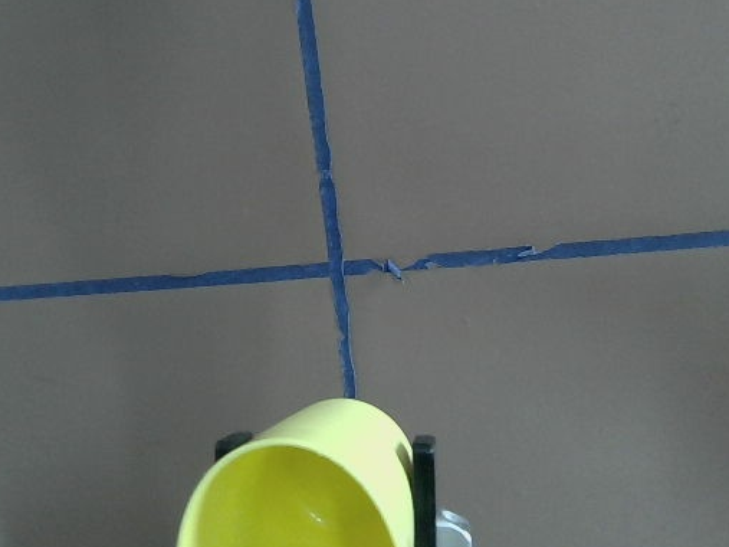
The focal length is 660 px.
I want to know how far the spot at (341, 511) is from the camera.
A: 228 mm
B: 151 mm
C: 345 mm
A
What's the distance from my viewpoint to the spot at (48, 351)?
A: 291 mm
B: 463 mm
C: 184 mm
B
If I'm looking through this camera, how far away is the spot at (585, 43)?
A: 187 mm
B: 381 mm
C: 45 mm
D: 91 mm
B
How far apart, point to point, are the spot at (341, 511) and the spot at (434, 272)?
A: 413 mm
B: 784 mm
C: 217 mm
C
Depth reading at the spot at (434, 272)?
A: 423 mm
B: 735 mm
A
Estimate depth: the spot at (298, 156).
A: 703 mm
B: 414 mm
B
